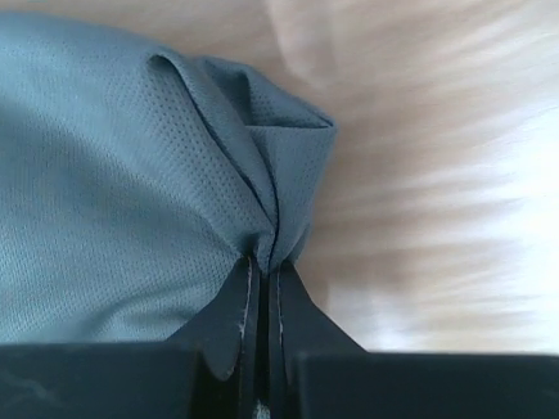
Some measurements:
Q1. Please report the distance between the lens and the spot at (417, 71). Answer in inches. Round it. Tell me briefly.
A1. The scene depth at the spot at (417, 71) is 5 inches.

Q2. Estimate the distance between the camera and the spot at (19, 293). Answer in inches. Round it. Answer in a sentence.
A2. Judging by eye, the spot at (19, 293) is 7 inches from the camera.

Q3. Is the spot at (276, 127) less than 2 inches away from where the picture was taken? True or false?
A3. False

Q4. Could you estimate how far the spot at (348, 35) is from the camera in inches? Round it. Answer in a sentence.
A4. Measured from the camera, the spot at (348, 35) is 5 inches away.

Q5. Which has more distance from the camera: the spot at (369, 284) or the spot at (483, 61)? Answer in a sentence.
A5. From the camera's viewpoint, the farther of the spot at (483, 61) and the spot at (369, 284) is the spot at (369, 284).

